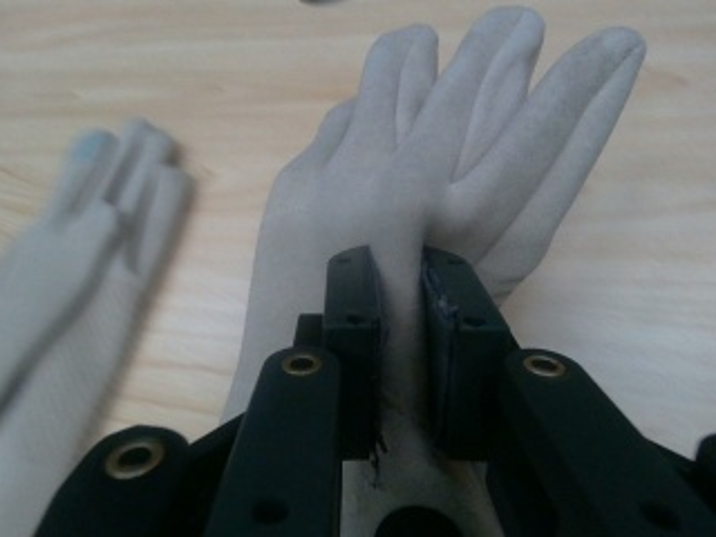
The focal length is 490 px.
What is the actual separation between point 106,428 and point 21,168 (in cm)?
17.0

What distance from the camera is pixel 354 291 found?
8.6 cm

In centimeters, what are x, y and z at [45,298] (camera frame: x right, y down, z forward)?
(-12.6, 1.2, 19.2)

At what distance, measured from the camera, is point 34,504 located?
16.6cm

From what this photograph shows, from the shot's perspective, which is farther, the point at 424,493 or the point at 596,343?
the point at 596,343

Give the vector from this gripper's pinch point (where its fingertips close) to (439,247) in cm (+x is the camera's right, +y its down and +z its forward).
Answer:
(1.3, -1.1, 0.2)

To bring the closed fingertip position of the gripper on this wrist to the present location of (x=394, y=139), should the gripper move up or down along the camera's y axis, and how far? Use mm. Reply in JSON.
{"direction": "up", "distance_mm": 39}

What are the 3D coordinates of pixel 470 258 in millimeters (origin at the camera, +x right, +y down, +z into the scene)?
(29, -3, 125)

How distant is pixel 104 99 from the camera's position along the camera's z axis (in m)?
0.283

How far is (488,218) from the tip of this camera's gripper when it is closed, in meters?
0.031

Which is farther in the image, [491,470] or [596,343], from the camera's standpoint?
[596,343]

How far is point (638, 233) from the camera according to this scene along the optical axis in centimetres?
18.4

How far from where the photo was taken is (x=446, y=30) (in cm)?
26.5

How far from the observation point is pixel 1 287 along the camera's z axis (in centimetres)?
20.9

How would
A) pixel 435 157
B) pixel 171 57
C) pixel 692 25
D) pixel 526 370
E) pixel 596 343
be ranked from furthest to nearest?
pixel 171 57, pixel 692 25, pixel 596 343, pixel 435 157, pixel 526 370

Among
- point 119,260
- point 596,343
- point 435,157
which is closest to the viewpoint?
point 435,157

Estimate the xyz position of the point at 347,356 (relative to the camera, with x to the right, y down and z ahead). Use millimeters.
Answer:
(-2, 14, 76)

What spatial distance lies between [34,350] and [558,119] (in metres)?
0.203

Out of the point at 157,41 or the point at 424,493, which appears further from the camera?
the point at 157,41

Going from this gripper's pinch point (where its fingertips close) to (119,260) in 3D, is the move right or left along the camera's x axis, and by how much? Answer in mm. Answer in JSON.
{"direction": "left", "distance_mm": 104}

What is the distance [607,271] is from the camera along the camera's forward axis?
17.8 cm

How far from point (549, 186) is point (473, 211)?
0.021 m

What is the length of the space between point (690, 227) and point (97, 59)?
13.34 inches

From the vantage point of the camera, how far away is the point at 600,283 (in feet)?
0.578

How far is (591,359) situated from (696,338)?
0.034m

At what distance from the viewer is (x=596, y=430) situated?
5.7 centimetres
